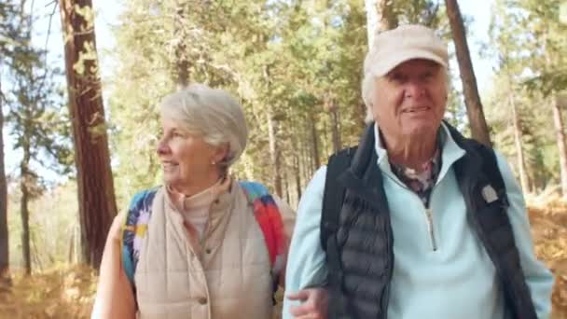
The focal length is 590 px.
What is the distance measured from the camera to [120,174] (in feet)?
73.5

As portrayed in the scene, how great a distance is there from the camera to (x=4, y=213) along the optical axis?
373 inches

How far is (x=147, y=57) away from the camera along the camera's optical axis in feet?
38.4

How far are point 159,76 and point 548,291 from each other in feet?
34.9

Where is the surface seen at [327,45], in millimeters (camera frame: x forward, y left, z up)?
(22078, -1656, 4270)

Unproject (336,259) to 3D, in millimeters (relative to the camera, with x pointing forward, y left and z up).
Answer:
(1989, -177, -338)

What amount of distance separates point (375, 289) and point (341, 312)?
0.54ft

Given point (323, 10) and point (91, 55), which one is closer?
point (91, 55)

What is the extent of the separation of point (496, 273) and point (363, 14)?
1900 cm

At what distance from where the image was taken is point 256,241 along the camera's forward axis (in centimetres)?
235

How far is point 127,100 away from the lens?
12.6 meters

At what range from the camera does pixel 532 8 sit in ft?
62.0

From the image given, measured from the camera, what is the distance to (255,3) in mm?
14289

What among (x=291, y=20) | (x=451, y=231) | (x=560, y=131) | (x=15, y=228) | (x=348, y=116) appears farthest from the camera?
(x=15, y=228)

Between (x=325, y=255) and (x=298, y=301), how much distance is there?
0.20 meters

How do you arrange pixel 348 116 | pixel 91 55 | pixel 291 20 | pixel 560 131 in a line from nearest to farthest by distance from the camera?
pixel 91 55 < pixel 291 20 < pixel 560 131 < pixel 348 116

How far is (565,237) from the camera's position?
8.53 m

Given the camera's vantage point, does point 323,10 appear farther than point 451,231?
Yes

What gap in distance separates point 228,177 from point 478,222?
105 centimetres

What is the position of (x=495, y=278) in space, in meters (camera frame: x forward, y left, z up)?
(1.93, -0.69, -0.39)

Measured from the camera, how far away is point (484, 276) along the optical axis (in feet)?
6.30

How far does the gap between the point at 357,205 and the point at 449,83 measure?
1.88ft

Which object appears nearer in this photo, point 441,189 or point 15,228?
point 441,189
